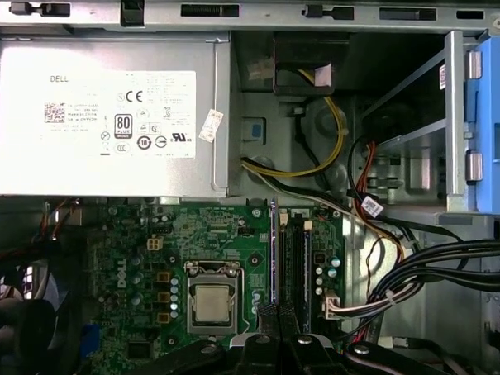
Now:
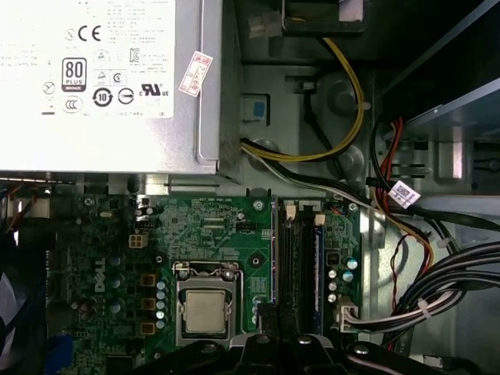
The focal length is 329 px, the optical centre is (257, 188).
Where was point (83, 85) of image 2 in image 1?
[130, 134]
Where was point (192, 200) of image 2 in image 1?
[200, 209]
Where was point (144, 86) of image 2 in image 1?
[174, 134]
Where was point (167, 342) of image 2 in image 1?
[179, 329]
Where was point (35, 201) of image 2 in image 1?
[72, 211]
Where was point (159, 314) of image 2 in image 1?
[172, 305]
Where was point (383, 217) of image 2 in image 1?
[362, 222]
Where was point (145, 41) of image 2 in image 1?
[175, 102]
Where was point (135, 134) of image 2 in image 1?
[167, 169]
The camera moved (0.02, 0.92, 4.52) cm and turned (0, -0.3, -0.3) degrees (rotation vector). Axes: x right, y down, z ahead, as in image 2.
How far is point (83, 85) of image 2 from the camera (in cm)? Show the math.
In image 1: (130, 134)
Lens distortion: small
With the camera's turn undone = (130, 134) rotated by (0, 0.3, 0.3) degrees = (132, 133)
Disparity in x = 132 - 83 = 49 px
Pixels from centre = 132 - 257 = -125 px
Depth = (focal length * move right - pixels from centre * move ahead) / disparity = (329 * 0.02 - (-125) * 4.52) / 49 = (6.58 - (-565)) / 49 = 571.58 / 49 = 11.7 cm
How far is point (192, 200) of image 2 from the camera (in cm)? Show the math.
In image 1: (200, 209)
Lens distortion: small
With the camera's turn undone = (200, 209) rotated by (0, 0.3, 0.3) degrees = (202, 209)
Disparity in x = 202 - 192 = 10 px
Pixels from centre = 202 - 257 = -55 px
Depth = (focal length * move right - pixels from centre * move ahead) / disparity = (329 * 0.02 - (-55) * 4.52) / 10 = (6.58 - (-248.6)) / 10 = 255.18 / 10 = 25.5 cm
